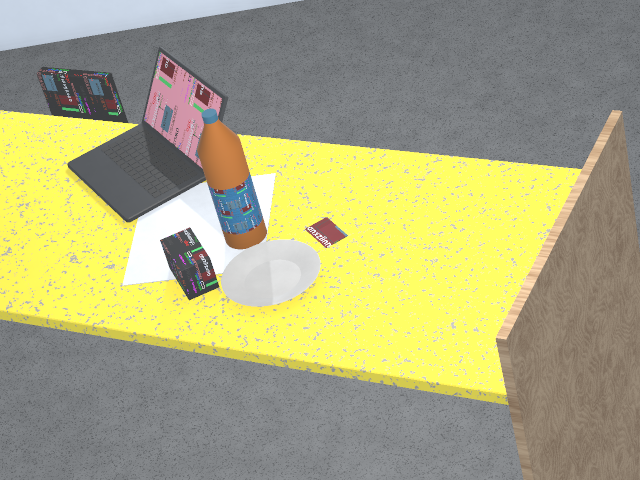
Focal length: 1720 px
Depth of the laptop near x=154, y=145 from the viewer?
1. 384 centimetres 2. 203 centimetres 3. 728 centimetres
1
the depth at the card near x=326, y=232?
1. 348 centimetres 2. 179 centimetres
1
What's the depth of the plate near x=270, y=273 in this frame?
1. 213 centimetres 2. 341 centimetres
2
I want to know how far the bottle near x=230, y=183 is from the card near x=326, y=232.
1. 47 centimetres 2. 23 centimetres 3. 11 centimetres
2
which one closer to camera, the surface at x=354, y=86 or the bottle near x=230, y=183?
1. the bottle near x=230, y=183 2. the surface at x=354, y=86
1
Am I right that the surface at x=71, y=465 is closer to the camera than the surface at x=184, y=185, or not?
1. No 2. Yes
1
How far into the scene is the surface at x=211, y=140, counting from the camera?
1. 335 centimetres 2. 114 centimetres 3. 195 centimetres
1
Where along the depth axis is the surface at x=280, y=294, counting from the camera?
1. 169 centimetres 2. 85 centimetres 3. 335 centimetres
3
